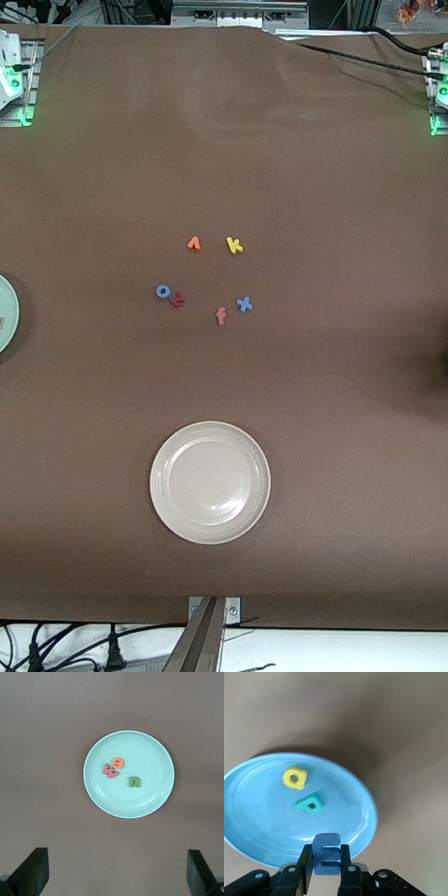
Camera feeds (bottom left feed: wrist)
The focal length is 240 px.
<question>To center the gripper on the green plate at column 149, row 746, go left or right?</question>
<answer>Right.</answer>
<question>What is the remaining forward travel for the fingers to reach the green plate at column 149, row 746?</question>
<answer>36.1 cm.</answer>
